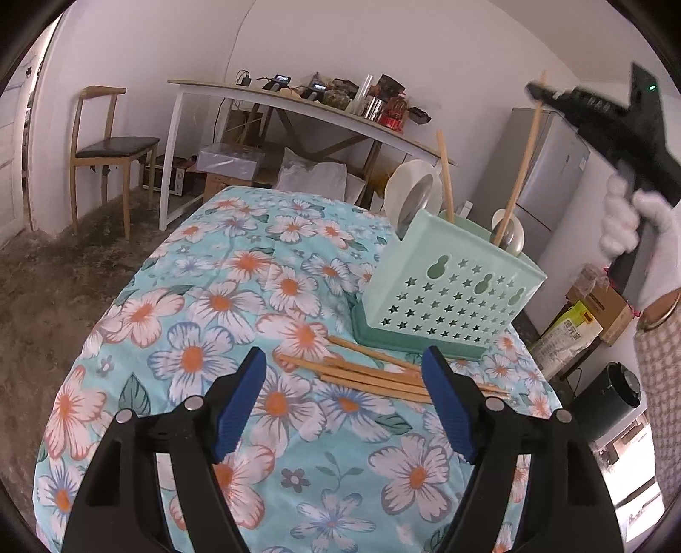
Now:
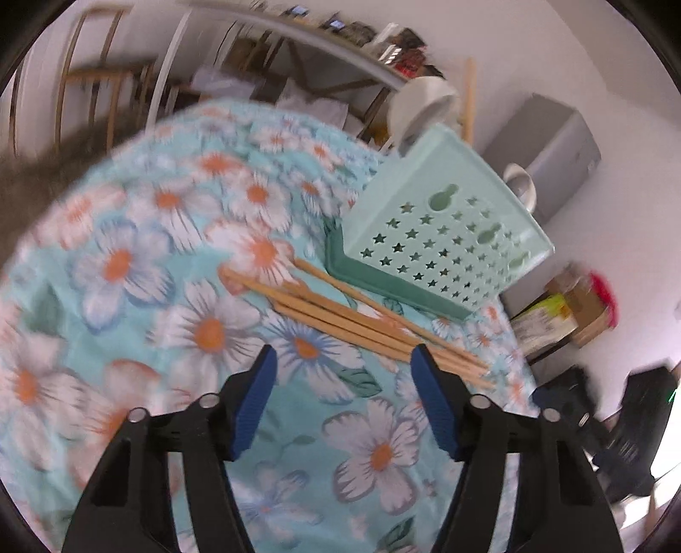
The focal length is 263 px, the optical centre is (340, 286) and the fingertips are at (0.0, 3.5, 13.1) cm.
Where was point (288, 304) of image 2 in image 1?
[330, 374]
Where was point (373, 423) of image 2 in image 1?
[408, 453]
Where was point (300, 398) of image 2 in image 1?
[349, 441]
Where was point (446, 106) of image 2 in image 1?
[430, 183]
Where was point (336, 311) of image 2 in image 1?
[368, 373]
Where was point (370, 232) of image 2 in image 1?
[385, 305]
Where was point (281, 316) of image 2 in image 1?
[326, 383]
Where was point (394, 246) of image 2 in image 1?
[407, 312]
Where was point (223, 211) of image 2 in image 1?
[266, 306]
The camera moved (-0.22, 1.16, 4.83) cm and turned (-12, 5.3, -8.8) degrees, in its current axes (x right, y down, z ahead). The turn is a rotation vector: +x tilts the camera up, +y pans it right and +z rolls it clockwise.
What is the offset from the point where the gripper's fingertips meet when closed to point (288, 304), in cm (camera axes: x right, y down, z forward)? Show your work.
Same point in image 1: (330, 374)
Lens distortion: small
Corrected for the turn = (330, 374) rotated by (12, -5.3, 8.8) degrees = (298, 312)
Disparity in x = 298 - 288 = 10 px
Pixels from centre = 298 - 340 = -42 px
Depth = (focal length * move right - pixels from centre * move ahead) / disparity = (263 * (-0.22) - (-42) * 4.83) / 10 = (-57.86 - (-202.86)) / 10 = 145 / 10 = 14.5 cm
Right of the camera = (x - centre x) * depth / focal length = (288 - 340) * 14.5 / 263 = -2.9 cm
Down from the camera = (y - centre y) * depth / focal length = (304 - 286) * 14.5 / 263 = 1.0 cm
From the fingertips = (right, down, depth) - fingertips = (-2.9, 1.0, 14.5) - (0.0, 3.5, 13.1) = (-2.9, -2.5, 1.4) cm
Between the fingers? no
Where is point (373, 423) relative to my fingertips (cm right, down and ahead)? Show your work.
Same point in image 1: (408, 453)
Lens distortion: too large to triangulate
Estimated depth ≈ 13.8 cm
Right of the camera ≈ 1.9 cm
Down from the camera ≈ 8.0 cm
From the fingertips = (right, down, depth) - fingertips = (1.9, 8.0, 13.8) - (0.0, 3.5, 13.1) = (1.9, 4.5, 0.7) cm
Between the fingers? no
